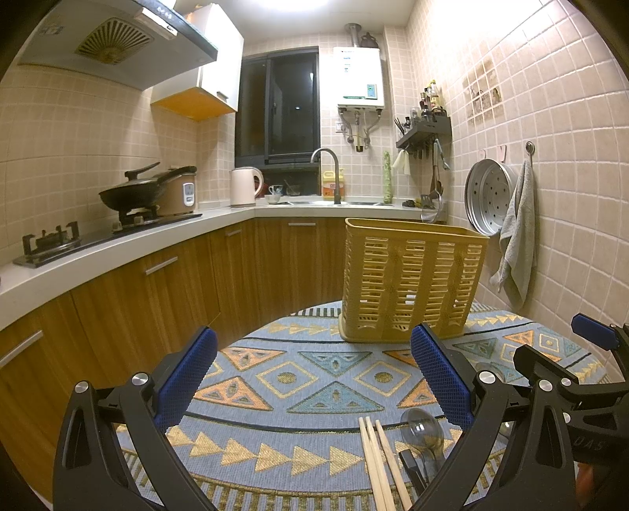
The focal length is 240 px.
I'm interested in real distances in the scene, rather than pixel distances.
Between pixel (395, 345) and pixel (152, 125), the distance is 156.7 cm.
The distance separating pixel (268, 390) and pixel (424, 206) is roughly 130.5 cm.
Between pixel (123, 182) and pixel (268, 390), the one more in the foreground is pixel (268, 390).
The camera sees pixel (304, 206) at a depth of 125.2 cm.
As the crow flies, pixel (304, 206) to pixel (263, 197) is 64.2 cm.
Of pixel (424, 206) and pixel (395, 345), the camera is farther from pixel (424, 206).
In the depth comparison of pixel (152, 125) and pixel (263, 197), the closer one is pixel (152, 125).
